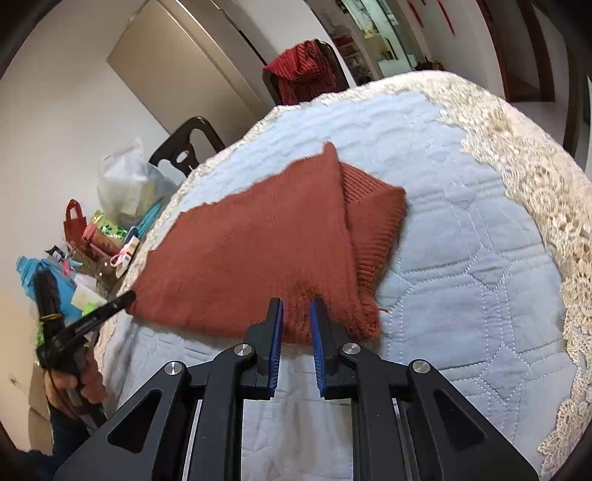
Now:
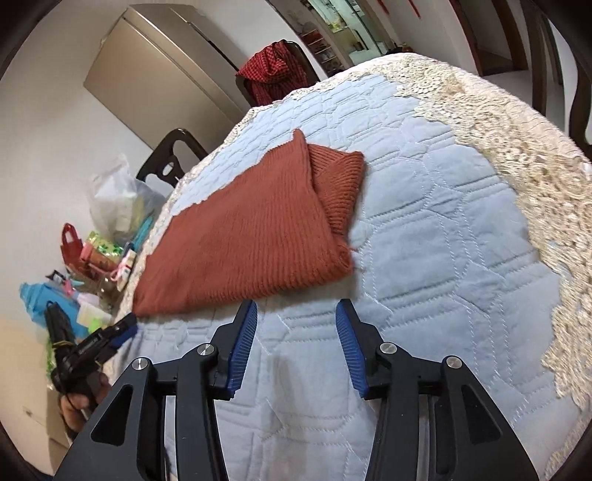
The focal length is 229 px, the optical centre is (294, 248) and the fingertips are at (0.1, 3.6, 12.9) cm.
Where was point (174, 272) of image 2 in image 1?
[177, 278]
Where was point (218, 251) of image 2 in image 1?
[227, 268]
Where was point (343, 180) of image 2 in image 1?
[380, 220]
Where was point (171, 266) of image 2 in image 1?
[173, 271]
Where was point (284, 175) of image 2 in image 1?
[310, 196]
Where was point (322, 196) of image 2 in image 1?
[354, 235]
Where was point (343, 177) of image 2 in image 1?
[380, 216]
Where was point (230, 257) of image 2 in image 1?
[242, 283]
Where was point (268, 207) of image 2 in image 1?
[290, 232]
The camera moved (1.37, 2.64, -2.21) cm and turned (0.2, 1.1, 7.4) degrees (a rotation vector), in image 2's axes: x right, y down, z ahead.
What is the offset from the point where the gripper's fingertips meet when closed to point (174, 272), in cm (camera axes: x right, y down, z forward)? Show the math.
Match in image 1: (177, 278)
Lens distortion: too large to triangulate
Depth ≈ 24.4 cm
Right of the camera ≈ -14.1 cm
Down from the camera ≈ 2.8 cm
From the fingertips = (right, down, depth) - fingertips = (-14.1, 2.8, 24.4) - (0.1, 3.6, 12.9) = (-14.2, -0.8, 11.5) cm
Between the fingers? no
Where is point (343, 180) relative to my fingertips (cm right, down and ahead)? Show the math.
Match in image 1: (380, 220)
Lens distortion: small
Without the rotation = (380, 220) rotated by (-0.2, -1.1, -7.4) degrees = (371, 211)
Shift in y = 211 - 180 = 31 px
Pixels from centre = 211 - 248 = -37 px
Depth = (focal length * move down - pixels from centre * move ahead) / shift = (229 * 2.64 - (-37) * (-2.21)) / 31 = (604.56 - 81.77) / 31 = 522.79 / 31 = 16.9 cm
Right of the camera ≈ 3.8 cm
Down from the camera ≈ -5.3 cm
From the fingertips = (right, down, depth) - fingertips = (3.8, -5.3, 16.9) - (0.1, 3.6, 12.9) = (3.7, -8.9, 4.0) cm
Between the fingers? no
